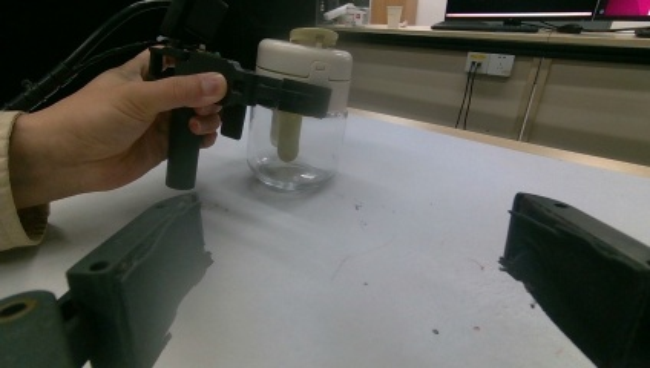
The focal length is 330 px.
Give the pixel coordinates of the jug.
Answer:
[307, 62]

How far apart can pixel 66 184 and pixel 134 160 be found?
0.043 metres

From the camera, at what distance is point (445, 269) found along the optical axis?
0.681 feet

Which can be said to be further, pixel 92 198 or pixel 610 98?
pixel 610 98

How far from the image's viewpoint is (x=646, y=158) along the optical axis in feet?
3.819

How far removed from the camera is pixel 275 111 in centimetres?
25.9

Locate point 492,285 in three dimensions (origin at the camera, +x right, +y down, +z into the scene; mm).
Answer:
(100, 60, 195)

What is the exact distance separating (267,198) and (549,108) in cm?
139.7

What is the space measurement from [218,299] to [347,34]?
1.615 m

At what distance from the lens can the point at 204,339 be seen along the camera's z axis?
0.161 m

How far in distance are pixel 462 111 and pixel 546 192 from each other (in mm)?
1240

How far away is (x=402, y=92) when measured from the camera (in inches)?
61.11

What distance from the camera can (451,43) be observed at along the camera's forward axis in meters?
1.362

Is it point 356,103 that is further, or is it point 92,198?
point 356,103

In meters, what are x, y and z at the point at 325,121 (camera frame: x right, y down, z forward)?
(0.002, -0.050, 0.267)

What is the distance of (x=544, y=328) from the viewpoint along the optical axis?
0.169m

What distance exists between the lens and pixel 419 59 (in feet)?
4.764

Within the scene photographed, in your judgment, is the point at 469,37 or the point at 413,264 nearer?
the point at 413,264
